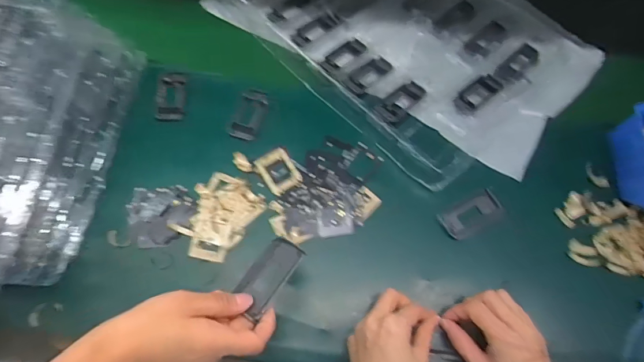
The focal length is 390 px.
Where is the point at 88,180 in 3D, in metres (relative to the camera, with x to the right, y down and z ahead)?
(-0.271, -0.001, 0.452)

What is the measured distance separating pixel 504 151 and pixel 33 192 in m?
0.55

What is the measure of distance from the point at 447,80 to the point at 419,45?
0.08m

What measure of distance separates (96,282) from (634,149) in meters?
0.64

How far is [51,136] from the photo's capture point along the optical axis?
387 millimetres

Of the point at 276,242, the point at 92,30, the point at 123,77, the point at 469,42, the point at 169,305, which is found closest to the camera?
the point at 169,305

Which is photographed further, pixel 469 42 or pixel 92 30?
pixel 469 42

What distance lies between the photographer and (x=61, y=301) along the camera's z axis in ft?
1.41

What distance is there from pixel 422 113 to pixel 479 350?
31.2cm

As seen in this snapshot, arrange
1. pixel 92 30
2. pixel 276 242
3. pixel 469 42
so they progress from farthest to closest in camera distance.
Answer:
1. pixel 469 42
2. pixel 92 30
3. pixel 276 242

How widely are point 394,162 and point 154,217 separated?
30.2 centimetres

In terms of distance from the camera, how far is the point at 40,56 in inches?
14.72

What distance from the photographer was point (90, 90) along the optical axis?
1.433 ft

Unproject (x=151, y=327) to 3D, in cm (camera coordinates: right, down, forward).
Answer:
(-12.5, 10.8, 28.6)

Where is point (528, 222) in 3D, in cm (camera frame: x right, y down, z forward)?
(25.5, 5.1, 48.3)

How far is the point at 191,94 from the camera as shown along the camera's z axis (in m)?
0.55

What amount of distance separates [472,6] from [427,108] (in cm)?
19.6

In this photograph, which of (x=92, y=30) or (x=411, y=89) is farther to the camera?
(x=411, y=89)

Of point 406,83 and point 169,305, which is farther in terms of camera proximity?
point 406,83

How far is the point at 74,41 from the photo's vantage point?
41.6cm

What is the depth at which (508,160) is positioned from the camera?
527 millimetres

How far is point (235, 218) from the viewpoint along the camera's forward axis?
0.47 meters

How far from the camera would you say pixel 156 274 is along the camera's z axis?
452mm
